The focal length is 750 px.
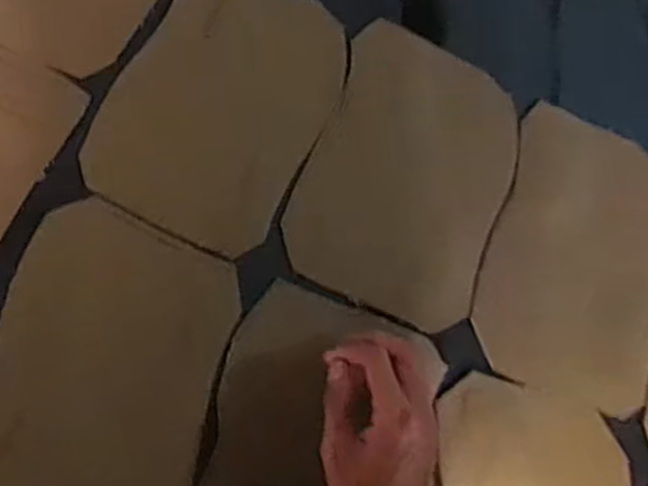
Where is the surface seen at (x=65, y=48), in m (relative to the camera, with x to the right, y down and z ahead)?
(-0.234, -0.175, 0.634)

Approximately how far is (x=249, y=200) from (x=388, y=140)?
0.17m

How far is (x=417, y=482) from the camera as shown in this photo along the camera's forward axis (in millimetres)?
558

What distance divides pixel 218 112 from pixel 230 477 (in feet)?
0.93

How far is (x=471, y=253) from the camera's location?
0.68 metres

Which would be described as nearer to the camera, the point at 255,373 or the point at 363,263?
the point at 255,373

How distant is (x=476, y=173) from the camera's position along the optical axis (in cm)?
66.9

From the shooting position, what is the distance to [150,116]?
1.990 feet

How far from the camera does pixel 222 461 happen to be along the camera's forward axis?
23.53 inches

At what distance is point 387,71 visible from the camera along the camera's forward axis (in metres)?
0.69

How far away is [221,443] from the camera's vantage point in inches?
23.57

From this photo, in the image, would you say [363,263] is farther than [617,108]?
No

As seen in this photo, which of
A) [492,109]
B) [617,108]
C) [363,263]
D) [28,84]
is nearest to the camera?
[28,84]

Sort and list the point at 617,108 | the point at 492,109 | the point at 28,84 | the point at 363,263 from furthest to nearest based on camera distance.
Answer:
the point at 617,108 > the point at 363,263 > the point at 492,109 > the point at 28,84

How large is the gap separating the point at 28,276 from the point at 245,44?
0.845 ft

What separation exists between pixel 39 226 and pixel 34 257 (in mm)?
24

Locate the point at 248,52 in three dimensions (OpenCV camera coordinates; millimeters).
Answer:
(-65, -163, 619)

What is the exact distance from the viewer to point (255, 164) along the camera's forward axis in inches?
24.34

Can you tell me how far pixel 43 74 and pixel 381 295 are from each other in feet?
1.25

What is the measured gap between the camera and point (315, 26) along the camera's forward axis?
0.63 meters

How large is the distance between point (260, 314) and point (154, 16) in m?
0.26

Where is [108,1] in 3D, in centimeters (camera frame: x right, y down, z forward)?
(-19.7, -21.9, 63.7)
